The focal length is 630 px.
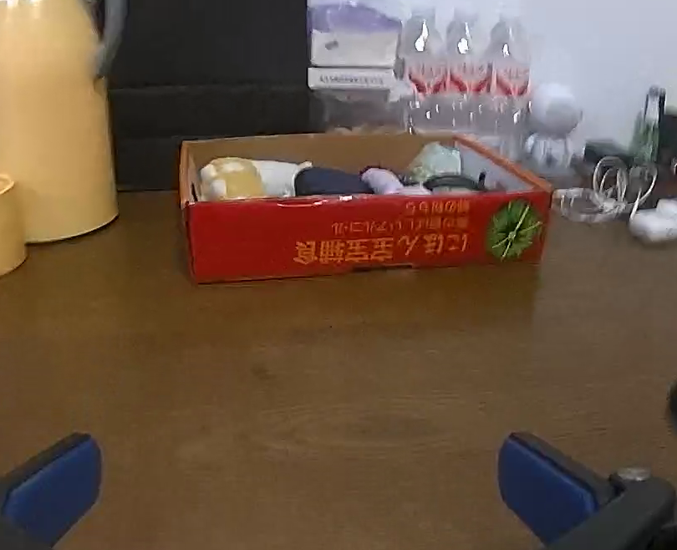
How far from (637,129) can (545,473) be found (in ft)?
3.082

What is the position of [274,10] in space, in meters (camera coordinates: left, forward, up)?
(0.070, 0.663, 0.300)

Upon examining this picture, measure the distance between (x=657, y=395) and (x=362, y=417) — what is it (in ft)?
0.669

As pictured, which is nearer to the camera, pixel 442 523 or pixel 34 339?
pixel 442 523

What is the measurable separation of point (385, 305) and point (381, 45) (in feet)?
1.079

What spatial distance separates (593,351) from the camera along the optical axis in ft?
1.402

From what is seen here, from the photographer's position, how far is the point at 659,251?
607 millimetres

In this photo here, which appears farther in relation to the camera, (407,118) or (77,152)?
(407,118)

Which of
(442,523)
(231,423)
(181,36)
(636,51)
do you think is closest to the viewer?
(442,523)

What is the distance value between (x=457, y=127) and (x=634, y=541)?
31.24 inches

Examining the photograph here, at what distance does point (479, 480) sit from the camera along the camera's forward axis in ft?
1.018

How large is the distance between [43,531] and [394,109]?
674mm

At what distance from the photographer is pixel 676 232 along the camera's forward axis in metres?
0.632

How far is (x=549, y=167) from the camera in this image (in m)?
0.859

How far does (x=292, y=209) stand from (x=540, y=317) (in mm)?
212

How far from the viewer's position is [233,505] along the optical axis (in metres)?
0.290

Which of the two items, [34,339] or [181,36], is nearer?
[34,339]

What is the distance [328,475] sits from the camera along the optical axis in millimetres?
313

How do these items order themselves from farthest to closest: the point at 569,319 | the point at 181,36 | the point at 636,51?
the point at 636,51, the point at 181,36, the point at 569,319

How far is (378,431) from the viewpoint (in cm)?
34.6

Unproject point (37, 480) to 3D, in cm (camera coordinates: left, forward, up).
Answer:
(5.6, 10.2, -3.8)

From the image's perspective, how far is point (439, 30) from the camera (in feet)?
2.600

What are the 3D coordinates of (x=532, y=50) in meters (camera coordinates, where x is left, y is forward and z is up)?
(-0.282, 0.831, 0.322)
